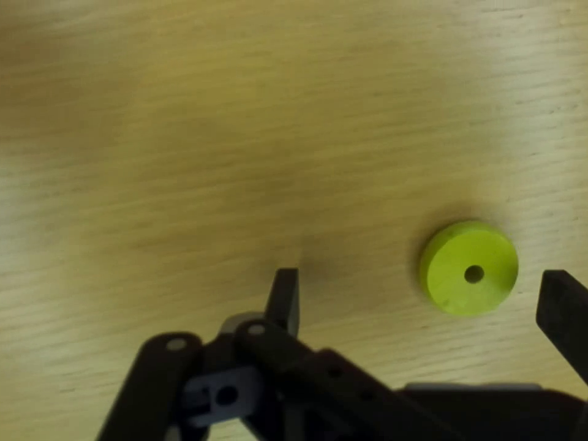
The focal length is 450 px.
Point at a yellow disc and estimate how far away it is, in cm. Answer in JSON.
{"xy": [468, 258], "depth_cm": 16.6}
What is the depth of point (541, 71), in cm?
15.8
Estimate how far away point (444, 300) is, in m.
0.171
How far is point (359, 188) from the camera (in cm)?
16.3
